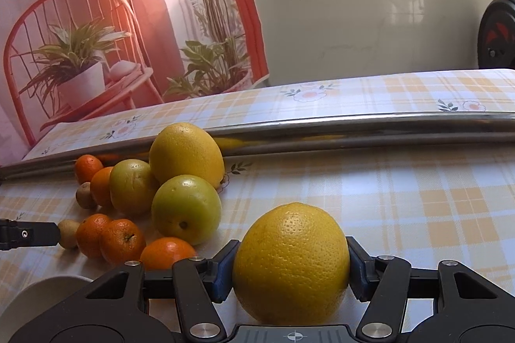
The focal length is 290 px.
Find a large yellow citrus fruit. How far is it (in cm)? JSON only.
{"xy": [291, 263], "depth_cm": 9.9}
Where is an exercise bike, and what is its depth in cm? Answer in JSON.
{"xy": [512, 36], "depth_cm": 68.5}
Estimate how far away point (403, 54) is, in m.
1.17
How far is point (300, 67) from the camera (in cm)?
124.9
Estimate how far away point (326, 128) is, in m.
0.23
